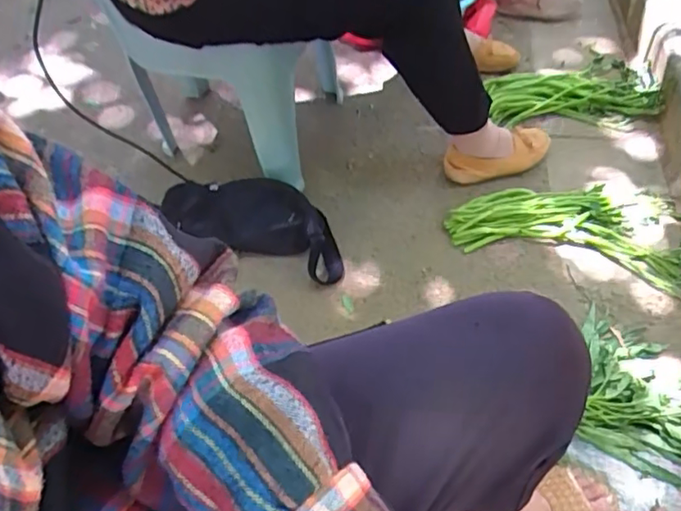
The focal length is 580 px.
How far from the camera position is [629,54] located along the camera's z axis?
138.6cm

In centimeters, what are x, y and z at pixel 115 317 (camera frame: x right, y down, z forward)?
(-10.2, 2.8, 28.2)

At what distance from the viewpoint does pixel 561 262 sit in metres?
1.005

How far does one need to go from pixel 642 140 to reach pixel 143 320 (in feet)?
4.007

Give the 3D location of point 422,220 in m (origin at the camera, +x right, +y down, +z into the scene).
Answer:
(0.159, -0.068, 1.103)

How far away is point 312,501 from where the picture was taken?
9.93 inches

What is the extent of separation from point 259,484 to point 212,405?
0.043 meters

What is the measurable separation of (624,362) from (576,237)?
257 mm

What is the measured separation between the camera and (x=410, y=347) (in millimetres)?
425

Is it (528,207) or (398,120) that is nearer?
(528,207)

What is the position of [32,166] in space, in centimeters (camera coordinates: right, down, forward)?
(-13.2, -3.9, 26.7)

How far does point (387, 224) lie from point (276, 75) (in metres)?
0.338

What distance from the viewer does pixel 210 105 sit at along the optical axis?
132.2 cm

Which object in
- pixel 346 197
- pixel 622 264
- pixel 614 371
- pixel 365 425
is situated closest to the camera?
pixel 365 425

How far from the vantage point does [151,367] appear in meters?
0.284

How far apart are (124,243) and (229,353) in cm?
7.3

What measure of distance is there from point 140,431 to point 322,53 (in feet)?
3.609

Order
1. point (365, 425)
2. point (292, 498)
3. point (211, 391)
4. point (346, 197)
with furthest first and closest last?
point (346, 197) → point (365, 425) → point (211, 391) → point (292, 498)

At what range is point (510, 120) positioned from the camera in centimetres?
126.6

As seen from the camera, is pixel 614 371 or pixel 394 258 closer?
pixel 614 371

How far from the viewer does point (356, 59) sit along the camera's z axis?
4.675 ft

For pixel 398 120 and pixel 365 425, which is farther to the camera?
pixel 398 120

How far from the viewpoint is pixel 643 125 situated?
121.8 cm
